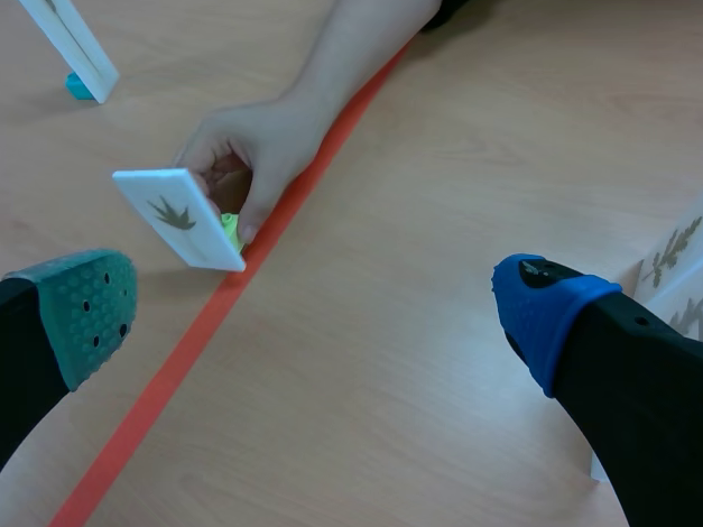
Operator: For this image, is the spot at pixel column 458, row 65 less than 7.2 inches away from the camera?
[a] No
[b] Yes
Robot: [a]
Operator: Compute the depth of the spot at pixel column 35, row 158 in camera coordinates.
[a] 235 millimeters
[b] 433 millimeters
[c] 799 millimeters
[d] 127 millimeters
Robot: [b]
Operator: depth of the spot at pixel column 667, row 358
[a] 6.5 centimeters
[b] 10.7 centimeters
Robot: [a]
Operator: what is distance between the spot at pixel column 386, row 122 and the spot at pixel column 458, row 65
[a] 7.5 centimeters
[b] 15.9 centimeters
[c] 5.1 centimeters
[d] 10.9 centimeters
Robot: [d]
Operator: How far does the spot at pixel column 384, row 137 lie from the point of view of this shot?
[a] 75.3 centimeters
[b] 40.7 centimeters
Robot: [b]
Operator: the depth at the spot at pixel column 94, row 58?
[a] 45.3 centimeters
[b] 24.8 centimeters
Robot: [a]
